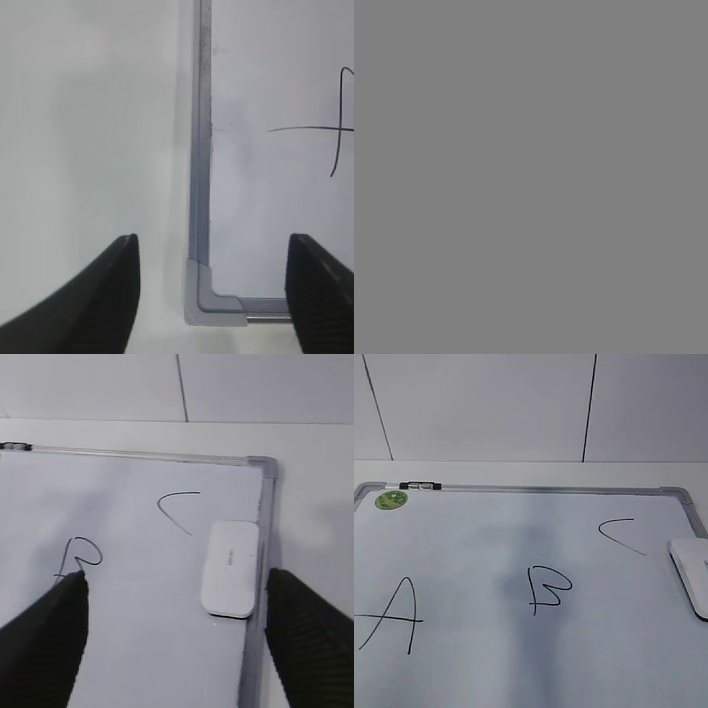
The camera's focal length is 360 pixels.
1. Distance from the jaw tips to the board at pixel column 265, row 199 along the approach axis?
Something like 17.3 centimeters.
2. You're trying to reach the board at pixel column 265, row 199. Move left or right?
Easy: right.
